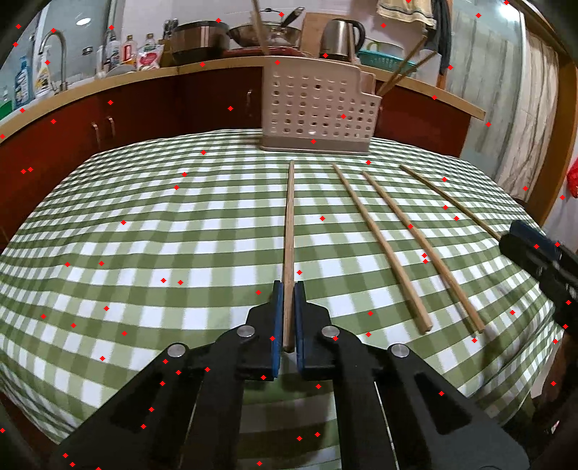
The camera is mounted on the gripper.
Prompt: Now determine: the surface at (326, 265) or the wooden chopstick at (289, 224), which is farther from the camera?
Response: wooden chopstick at (289, 224)

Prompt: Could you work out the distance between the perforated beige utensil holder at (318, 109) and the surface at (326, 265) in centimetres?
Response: 24

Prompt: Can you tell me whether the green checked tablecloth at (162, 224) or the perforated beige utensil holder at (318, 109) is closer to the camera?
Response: green checked tablecloth

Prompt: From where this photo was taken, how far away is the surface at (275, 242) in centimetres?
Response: 17

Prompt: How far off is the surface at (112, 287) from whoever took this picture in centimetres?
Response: 12

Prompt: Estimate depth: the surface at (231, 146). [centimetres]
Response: 33

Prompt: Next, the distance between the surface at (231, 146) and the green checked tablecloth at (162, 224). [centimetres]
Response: 21

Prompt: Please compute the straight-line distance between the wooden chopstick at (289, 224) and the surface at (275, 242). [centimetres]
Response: 2

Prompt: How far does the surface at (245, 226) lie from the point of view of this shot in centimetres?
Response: 18

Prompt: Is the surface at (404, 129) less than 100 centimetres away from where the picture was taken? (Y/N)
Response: Y

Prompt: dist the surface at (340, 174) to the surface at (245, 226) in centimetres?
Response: 15

